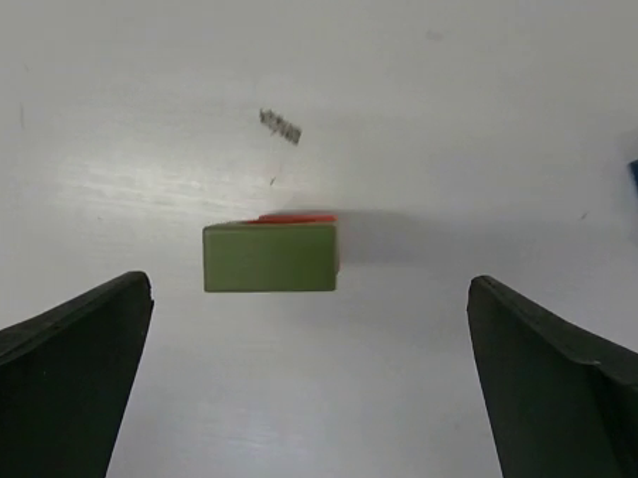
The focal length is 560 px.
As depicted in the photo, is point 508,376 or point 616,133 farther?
point 616,133

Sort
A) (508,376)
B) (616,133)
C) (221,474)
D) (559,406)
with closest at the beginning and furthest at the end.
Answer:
(559,406) → (508,376) → (616,133) → (221,474)

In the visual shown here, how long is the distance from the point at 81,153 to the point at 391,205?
0.209m

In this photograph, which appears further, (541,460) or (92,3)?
(92,3)

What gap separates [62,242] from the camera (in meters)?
0.377

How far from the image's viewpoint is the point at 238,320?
14.72 inches

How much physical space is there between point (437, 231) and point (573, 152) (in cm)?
10.1

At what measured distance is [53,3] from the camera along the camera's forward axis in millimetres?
363

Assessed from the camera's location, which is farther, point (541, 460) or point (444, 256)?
point (444, 256)

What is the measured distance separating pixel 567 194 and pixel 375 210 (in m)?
0.125

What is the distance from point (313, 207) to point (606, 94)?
0.202 meters

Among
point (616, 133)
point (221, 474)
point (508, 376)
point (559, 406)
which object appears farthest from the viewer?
point (221, 474)

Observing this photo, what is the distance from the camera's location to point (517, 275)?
1.185ft

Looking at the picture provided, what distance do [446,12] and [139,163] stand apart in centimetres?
22.4

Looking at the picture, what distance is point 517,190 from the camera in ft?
1.170

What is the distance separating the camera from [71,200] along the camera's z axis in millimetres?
374

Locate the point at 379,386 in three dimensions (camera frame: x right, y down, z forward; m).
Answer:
(0.041, 0.098, 0.372)

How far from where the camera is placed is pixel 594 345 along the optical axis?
9.5 cm

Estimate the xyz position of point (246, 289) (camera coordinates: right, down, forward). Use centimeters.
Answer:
(-3.2, 2.2, 25.0)

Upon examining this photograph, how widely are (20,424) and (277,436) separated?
0.306m

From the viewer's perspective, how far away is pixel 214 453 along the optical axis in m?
0.382

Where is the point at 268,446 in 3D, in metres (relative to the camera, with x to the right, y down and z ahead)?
(-0.034, 0.139, 0.380)

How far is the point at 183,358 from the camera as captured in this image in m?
0.378
